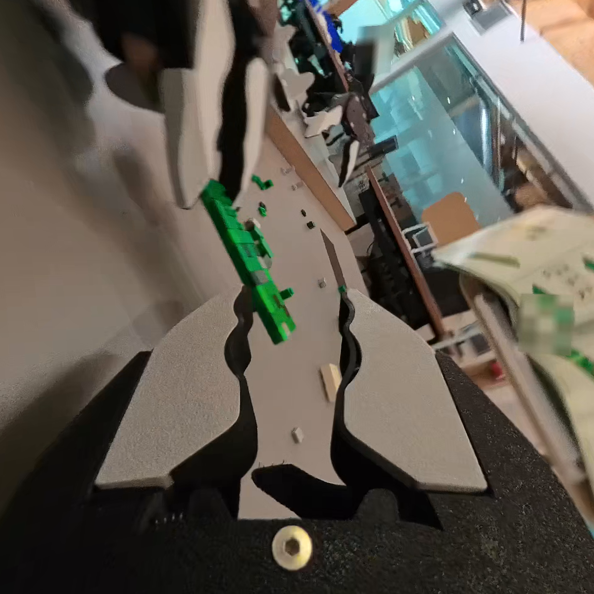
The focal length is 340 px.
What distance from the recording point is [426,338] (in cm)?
323.6

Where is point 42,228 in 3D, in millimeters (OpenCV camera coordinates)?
(-99, -26, 131)

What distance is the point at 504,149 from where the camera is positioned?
14.243 feet

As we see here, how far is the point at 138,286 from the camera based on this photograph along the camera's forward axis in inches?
6.30

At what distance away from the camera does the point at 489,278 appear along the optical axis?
36.8 cm

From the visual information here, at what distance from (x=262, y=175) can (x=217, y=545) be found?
1.306 ft

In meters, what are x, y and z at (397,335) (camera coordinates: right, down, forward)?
(0.030, 0.012, 0.099)

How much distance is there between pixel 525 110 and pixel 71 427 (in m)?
5.335

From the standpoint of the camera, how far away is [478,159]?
14.092 feet

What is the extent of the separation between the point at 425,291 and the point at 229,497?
5.440ft

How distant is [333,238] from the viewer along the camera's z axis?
1.978 feet

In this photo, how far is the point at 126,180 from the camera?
18.6 centimetres

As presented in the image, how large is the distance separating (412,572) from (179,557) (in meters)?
0.033

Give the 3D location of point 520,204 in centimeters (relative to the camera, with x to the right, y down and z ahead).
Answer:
(271.1, -110.6, 416.7)

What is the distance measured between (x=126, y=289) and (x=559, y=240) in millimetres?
464

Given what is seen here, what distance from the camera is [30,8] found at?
0.179 metres

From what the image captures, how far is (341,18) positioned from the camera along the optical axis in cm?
494.1

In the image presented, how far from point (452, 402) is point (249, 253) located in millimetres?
132
